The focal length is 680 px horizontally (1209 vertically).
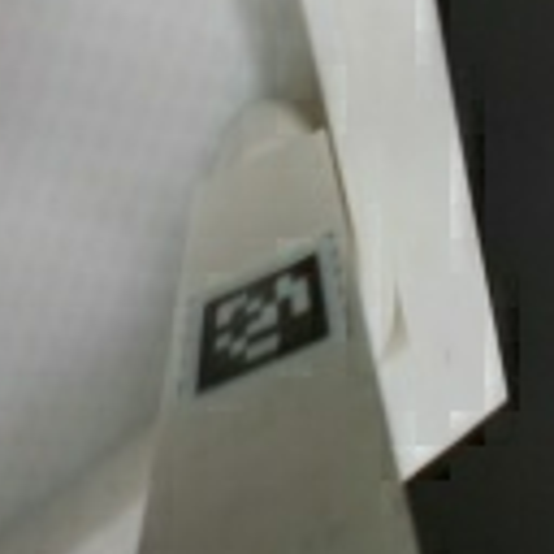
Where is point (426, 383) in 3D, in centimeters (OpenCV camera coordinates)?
(3.9, 1.5, 17.6)

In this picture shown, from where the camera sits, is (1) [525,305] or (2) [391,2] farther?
(1) [525,305]

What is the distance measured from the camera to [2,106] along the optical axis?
0.183 m

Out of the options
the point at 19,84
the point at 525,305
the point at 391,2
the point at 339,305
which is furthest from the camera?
the point at 525,305

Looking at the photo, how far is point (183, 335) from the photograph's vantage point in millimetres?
117

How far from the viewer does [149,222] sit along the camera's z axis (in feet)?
0.628

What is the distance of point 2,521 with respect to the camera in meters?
0.206

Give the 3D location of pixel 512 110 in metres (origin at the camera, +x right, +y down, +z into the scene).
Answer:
(0.066, -0.026, 0.192)

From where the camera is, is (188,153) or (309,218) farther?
(188,153)

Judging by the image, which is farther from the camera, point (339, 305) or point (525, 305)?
point (525, 305)

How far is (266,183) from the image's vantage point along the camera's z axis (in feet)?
0.497

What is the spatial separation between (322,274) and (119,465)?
0.100m

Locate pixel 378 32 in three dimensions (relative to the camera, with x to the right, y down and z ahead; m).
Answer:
(0.023, -0.032, 0.158)

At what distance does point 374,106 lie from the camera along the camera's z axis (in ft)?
0.529

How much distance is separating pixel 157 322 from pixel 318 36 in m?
0.071

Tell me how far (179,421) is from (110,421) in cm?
11.0

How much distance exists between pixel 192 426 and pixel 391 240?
8.3cm

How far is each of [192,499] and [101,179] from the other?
113 millimetres

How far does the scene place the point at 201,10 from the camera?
18.1 cm

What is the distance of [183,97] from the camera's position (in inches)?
7.29

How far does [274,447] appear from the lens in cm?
8.8

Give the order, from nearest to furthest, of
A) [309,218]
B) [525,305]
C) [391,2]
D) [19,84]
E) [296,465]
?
[296,465] < [309,218] < [391,2] < [19,84] < [525,305]

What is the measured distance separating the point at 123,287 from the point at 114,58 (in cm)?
3.7
